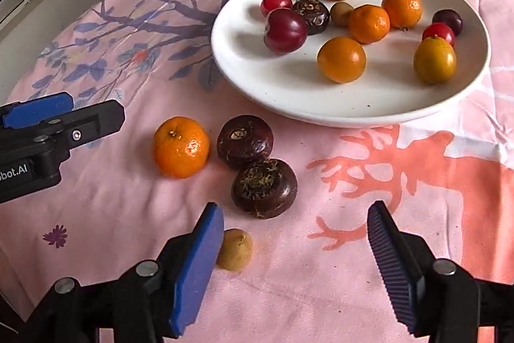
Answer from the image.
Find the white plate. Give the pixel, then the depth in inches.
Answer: x=282, y=90, 9.7 inches
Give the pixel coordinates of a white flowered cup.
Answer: no white flowered cup in view
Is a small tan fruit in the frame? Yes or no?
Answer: yes
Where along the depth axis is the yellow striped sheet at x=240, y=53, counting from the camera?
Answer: not in frame
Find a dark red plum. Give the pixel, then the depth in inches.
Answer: x=284, y=31, 9.6 inches
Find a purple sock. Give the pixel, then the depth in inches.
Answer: not in the image
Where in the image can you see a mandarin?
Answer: x=181, y=147
